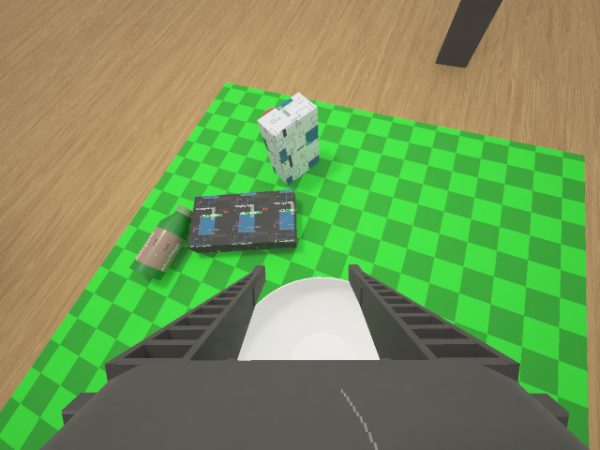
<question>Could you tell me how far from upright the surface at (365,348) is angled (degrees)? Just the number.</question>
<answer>63</answer>
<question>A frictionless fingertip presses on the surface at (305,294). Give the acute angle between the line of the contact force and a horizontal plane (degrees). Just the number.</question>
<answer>41</answer>
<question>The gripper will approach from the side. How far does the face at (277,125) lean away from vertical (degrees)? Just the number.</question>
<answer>90</answer>
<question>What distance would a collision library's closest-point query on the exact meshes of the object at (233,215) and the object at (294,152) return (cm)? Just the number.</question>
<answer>3.1</answer>
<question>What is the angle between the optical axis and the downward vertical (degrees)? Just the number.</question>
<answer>23</answer>
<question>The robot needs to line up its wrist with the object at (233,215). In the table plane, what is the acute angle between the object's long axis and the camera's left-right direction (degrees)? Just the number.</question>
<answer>2</answer>
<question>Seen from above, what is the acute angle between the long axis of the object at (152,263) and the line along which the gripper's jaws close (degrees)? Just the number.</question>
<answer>67</answer>
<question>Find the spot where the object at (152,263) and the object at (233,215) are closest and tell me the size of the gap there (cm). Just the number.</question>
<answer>0.7</answer>
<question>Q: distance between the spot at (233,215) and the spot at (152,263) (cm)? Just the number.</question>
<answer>15.0</answer>
